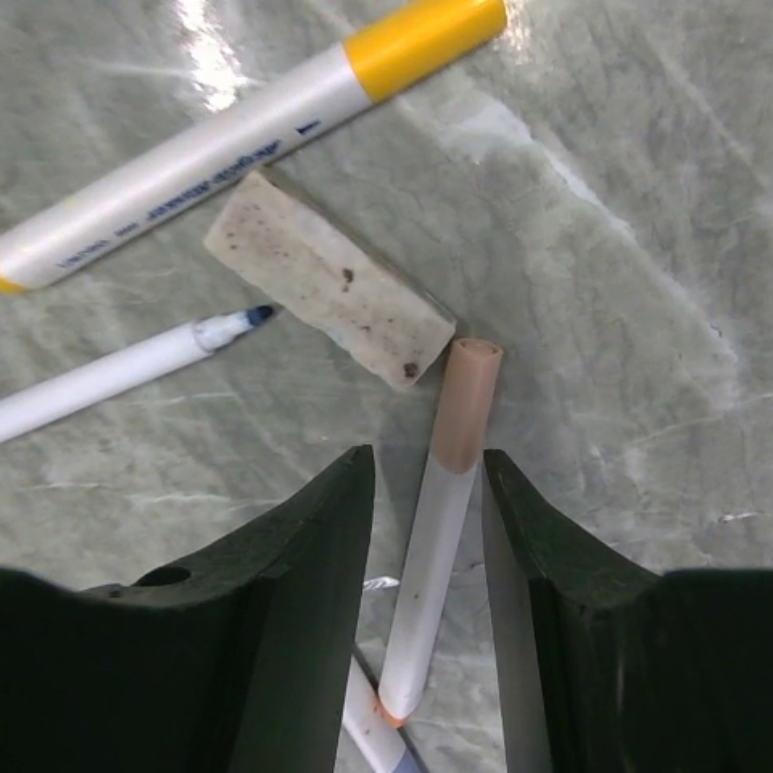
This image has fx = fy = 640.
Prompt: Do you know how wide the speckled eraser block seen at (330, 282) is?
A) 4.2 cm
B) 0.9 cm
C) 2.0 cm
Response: C) 2.0 cm

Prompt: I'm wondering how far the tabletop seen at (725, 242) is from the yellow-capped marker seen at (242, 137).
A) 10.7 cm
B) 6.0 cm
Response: A) 10.7 cm

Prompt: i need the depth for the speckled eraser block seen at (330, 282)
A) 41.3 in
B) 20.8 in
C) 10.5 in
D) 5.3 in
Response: D) 5.3 in

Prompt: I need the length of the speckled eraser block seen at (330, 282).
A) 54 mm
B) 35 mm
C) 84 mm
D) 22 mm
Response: A) 54 mm

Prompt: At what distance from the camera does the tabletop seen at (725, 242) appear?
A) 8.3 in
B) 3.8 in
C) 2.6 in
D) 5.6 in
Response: D) 5.6 in

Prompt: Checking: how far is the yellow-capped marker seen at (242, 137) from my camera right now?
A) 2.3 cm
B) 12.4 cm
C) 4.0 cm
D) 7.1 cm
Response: B) 12.4 cm

